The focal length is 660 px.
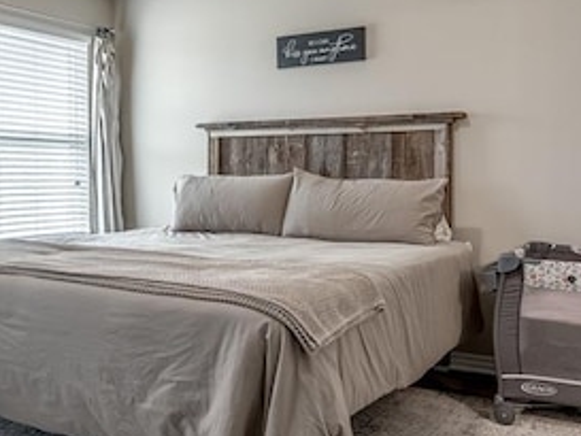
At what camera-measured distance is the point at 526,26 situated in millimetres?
3410

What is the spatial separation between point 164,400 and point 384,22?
8.80ft

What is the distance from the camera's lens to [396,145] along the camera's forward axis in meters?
3.74

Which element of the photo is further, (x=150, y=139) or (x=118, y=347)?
(x=150, y=139)

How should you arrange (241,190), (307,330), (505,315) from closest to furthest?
(307,330) < (505,315) < (241,190)

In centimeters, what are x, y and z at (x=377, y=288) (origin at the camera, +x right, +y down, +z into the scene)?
(29, 24, 226)

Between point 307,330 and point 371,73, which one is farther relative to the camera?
point 371,73

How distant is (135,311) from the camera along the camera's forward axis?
6.40 feet

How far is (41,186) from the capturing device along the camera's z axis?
4.37 meters

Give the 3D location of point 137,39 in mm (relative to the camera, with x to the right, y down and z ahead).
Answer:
(-1117, -1300, 4742)

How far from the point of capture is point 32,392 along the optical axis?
2.17 meters

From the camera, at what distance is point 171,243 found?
3173mm

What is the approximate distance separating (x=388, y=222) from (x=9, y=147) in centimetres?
246

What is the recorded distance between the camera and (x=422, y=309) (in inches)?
105

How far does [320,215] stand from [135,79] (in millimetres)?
2085

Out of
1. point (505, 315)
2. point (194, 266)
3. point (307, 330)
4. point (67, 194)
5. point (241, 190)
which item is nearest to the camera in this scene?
point (307, 330)

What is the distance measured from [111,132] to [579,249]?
3161 millimetres

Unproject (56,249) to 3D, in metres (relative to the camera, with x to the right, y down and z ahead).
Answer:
(-0.98, 0.13, 2.73)

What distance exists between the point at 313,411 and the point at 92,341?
2.45 feet

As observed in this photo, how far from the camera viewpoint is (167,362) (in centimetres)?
188

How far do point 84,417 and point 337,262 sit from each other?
1039 mm

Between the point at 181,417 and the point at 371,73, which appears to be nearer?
the point at 181,417

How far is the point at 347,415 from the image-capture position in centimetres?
186
